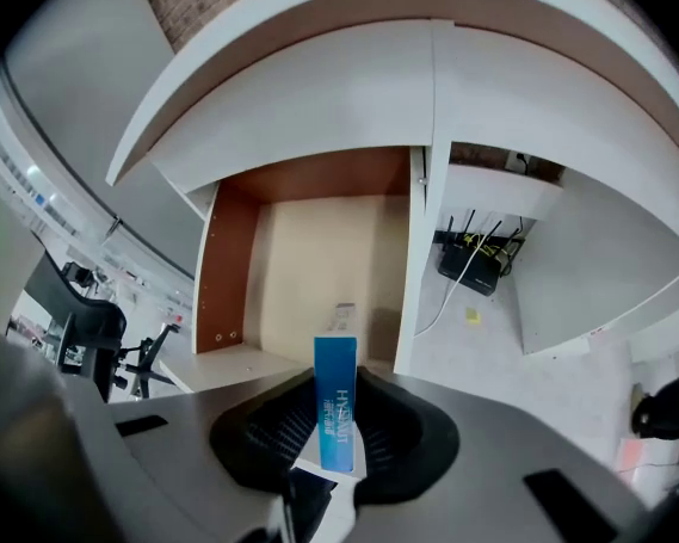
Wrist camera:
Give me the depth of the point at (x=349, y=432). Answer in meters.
0.089 meters

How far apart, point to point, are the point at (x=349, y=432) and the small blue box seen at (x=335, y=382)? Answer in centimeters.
3.8 centimeters

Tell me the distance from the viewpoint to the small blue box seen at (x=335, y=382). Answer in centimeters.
9.2 centimeters

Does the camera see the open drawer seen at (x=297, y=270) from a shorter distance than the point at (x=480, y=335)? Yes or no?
Yes

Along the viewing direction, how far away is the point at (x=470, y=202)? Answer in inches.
24.2 inches

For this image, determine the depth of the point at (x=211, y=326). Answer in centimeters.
26.1 centimeters

